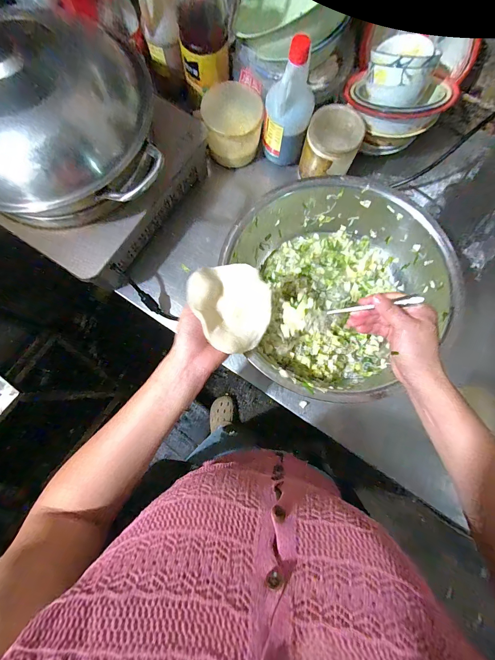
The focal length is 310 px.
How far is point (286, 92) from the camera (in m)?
0.513
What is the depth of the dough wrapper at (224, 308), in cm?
41.7
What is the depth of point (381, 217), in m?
0.474
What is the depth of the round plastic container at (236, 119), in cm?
61.3
